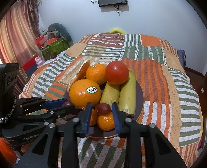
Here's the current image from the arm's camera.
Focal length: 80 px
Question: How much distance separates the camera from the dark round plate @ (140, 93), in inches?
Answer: about 6.5 inches

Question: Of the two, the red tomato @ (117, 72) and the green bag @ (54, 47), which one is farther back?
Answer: the green bag

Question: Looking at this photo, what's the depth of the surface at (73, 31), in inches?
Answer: about 47.2 inches

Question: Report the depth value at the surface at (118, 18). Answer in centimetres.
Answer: about 84.2 centimetres

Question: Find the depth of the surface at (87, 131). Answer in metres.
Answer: about 0.071 metres

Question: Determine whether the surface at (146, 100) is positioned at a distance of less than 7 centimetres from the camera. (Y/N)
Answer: N

